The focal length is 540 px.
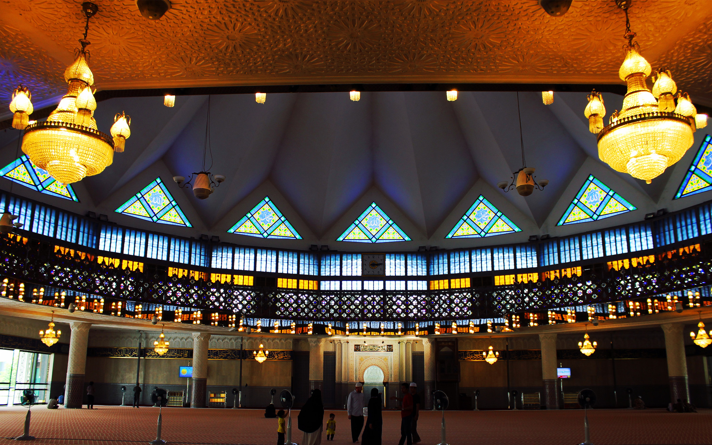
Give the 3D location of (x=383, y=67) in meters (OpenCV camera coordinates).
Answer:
(0.43, -2.38, 8.28)

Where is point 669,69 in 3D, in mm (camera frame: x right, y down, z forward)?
(4720, -2299, 8117)

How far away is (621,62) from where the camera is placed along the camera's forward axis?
804 centimetres

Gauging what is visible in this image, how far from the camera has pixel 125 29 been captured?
7.34 meters

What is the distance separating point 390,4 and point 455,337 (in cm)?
2727

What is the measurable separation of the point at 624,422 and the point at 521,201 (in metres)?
16.0

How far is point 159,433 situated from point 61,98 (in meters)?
6.13

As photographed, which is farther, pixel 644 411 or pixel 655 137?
pixel 644 411

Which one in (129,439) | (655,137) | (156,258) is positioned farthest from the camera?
(156,258)

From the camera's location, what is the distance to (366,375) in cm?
3234

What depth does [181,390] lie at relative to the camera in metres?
31.2

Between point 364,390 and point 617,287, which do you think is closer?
point 617,287

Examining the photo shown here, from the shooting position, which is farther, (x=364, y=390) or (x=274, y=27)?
(x=364, y=390)

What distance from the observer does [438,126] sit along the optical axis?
29094mm

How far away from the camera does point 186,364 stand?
31.9m

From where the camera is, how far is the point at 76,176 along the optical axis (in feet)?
25.2

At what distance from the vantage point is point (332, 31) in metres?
7.38

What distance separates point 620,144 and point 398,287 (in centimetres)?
2577

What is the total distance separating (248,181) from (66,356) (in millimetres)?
13938

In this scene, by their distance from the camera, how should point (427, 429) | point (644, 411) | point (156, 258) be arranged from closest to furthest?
1. point (427, 429)
2. point (644, 411)
3. point (156, 258)

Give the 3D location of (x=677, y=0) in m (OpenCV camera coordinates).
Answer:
(4.03, -2.79, 6.77)

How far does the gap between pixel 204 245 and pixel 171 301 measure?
15.7 feet

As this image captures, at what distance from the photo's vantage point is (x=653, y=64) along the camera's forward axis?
318 inches
